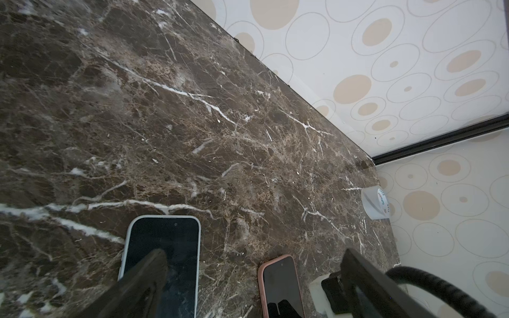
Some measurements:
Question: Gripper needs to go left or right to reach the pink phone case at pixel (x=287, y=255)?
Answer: right

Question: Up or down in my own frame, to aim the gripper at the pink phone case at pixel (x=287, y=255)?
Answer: down

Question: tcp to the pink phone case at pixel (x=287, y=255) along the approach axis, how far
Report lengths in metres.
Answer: 0.130 m

